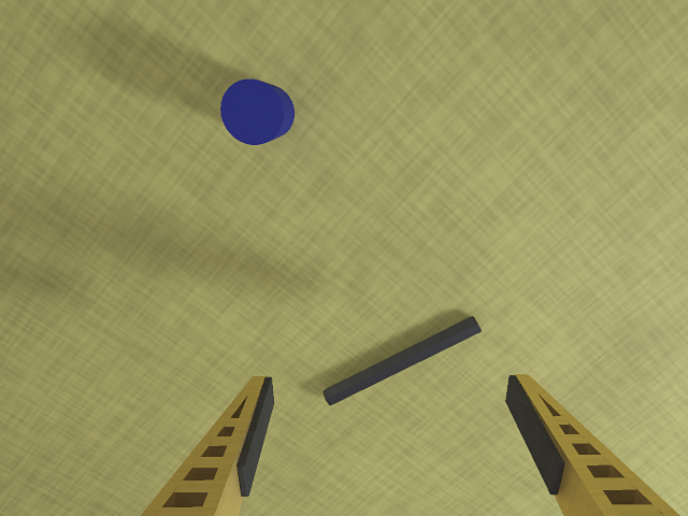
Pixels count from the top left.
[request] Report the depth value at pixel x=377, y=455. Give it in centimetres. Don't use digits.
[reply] twenty centimetres
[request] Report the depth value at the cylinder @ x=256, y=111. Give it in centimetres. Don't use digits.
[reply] twelve centimetres
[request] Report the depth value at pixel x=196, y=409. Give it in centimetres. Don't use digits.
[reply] twenty centimetres
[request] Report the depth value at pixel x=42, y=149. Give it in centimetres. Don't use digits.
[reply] sixteen centimetres
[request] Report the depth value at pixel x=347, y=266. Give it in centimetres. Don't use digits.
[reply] seventeen centimetres
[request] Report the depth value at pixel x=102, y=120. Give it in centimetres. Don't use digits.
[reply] fifteen centimetres
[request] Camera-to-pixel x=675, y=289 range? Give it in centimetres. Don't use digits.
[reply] eighteen centimetres
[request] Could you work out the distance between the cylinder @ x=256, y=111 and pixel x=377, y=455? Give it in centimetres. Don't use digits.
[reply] seventeen centimetres
